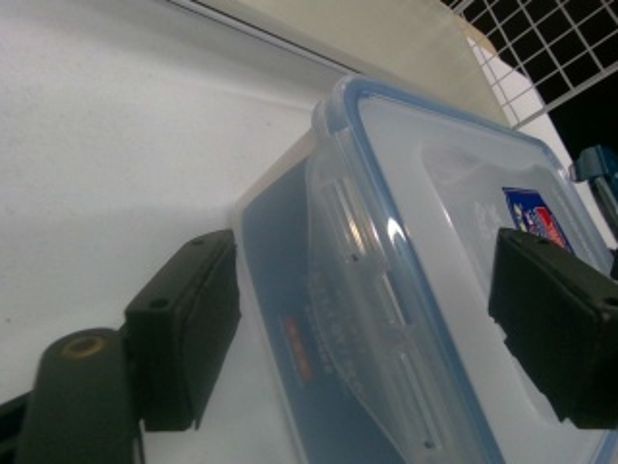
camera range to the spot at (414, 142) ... 12.0 cm.
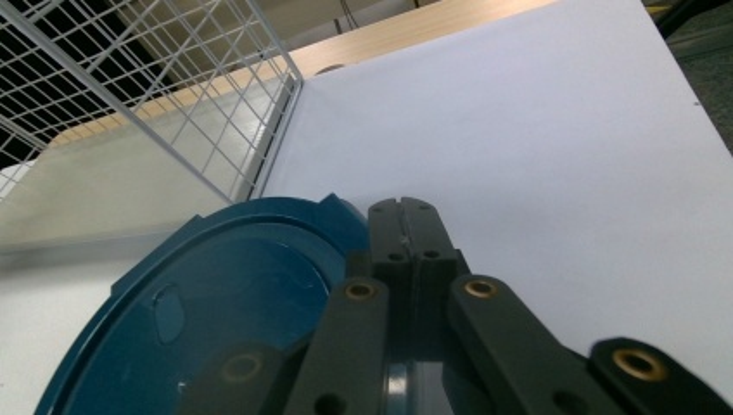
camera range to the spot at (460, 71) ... 25.9 cm.
